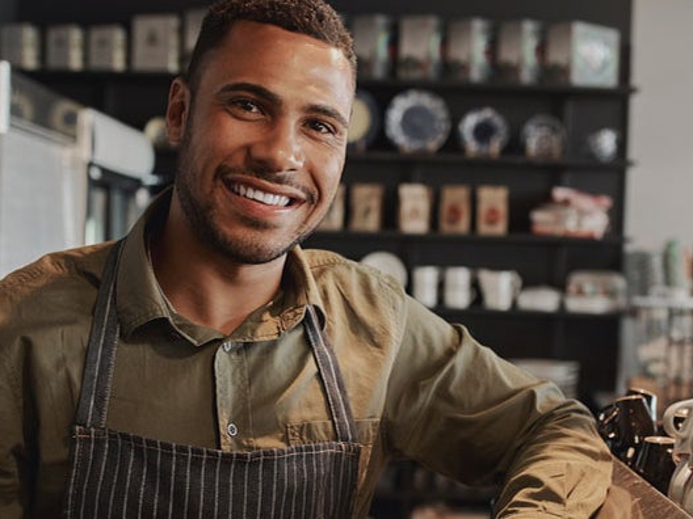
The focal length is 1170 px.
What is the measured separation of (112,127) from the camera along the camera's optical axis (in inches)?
166

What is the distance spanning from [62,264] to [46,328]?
14cm

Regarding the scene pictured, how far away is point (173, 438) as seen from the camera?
5.15 ft

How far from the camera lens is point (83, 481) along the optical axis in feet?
4.98

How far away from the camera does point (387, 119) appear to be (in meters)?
5.68

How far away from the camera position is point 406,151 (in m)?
5.68

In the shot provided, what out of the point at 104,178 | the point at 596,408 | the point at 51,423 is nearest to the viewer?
the point at 51,423

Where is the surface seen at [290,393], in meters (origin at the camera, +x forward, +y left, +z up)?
(1.64, 0.08, -0.19)

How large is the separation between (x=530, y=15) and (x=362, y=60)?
0.91 m

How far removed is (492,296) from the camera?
18.5 ft

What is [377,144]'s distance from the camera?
581cm

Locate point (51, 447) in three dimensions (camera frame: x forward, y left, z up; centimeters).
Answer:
(152, 38, -24)

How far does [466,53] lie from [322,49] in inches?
162

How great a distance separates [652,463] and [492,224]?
163 inches

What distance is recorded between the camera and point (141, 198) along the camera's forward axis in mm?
5225

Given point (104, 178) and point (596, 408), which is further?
point (596, 408)

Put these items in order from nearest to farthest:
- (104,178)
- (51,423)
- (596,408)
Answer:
(51,423) < (104,178) < (596,408)

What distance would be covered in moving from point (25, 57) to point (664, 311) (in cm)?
318

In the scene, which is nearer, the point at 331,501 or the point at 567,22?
the point at 331,501

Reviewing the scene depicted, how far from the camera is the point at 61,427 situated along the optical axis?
1.52m

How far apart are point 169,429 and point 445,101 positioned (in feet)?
14.5

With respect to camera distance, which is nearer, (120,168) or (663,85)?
(120,168)

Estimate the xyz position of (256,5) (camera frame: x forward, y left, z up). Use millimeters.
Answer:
(1556, 119, 337)
